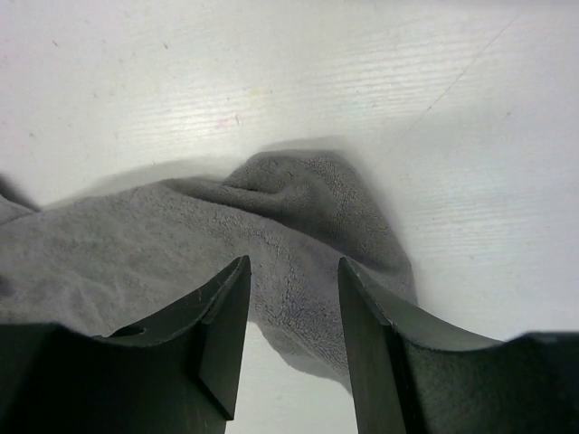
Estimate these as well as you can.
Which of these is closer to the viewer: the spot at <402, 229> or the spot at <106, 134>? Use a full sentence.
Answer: For the spot at <402, 229> versus the spot at <106, 134>, closer to the camera is the spot at <402, 229>.
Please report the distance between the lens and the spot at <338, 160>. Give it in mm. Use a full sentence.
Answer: The spot at <338, 160> has a depth from the camera of 263 mm.
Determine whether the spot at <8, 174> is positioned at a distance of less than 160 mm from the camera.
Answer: nope
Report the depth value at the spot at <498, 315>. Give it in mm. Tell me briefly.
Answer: The spot at <498, 315> sits 268 mm from the camera.
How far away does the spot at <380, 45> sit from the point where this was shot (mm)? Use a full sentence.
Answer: The spot at <380, 45> has a depth from the camera of 242 mm.
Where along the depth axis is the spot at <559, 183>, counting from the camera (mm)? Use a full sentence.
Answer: Looking through the camera, the spot at <559, 183> is about 235 mm away.
